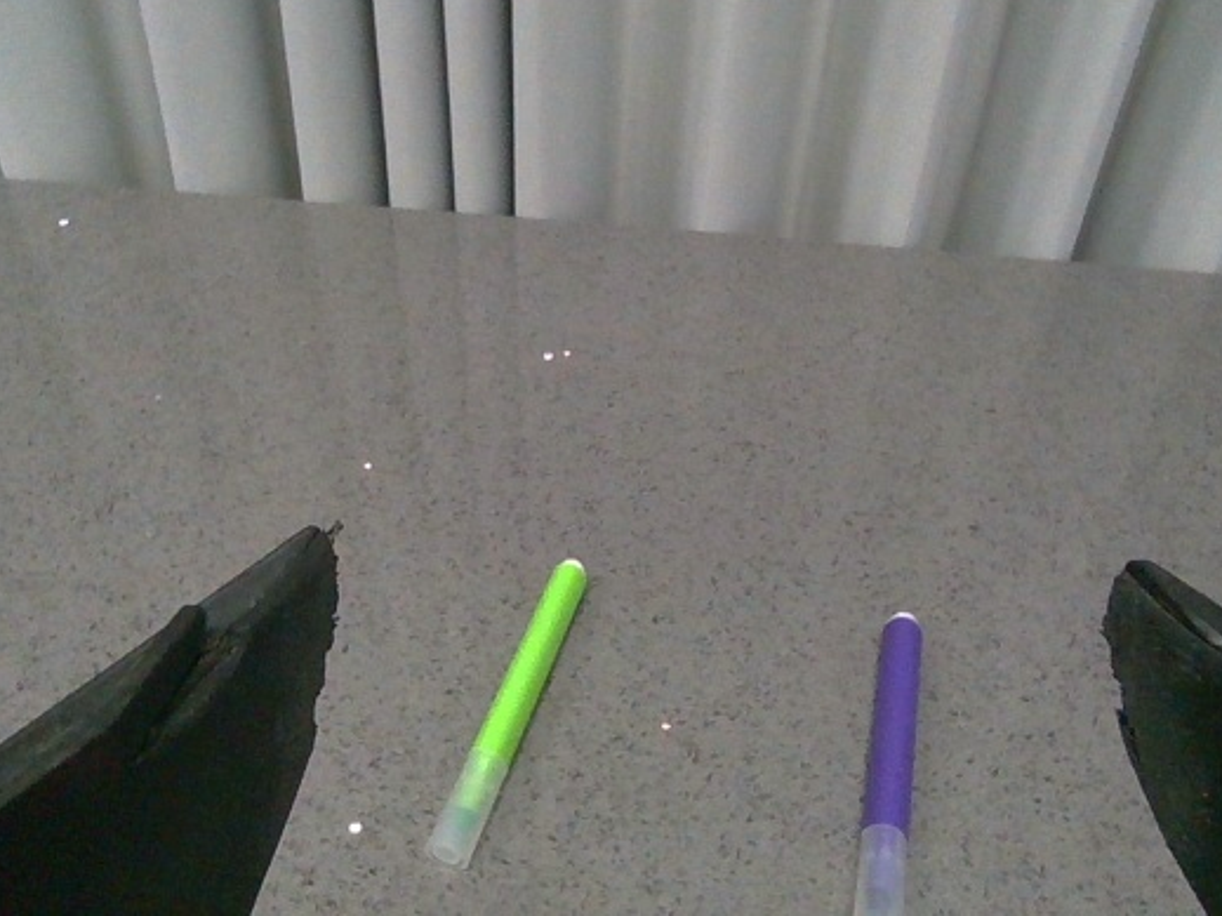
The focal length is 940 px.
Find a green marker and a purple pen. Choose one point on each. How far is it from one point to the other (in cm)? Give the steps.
Green marker: pixel (455, 834), depth: about 31.2 cm
Purple pen: pixel (895, 714), depth: about 35.0 cm
Gap across the image: about 16.0 cm
Depth gap = 35.0 - 31.2 = 3.8 cm
Straight-line distance = sqrt(gap across the image^2 + depth gap^2) = sqrt(16.0^2 + 3.8^2) = 16.4 cm
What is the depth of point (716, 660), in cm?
37.8
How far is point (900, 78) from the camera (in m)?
0.647
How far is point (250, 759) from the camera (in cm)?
8.2
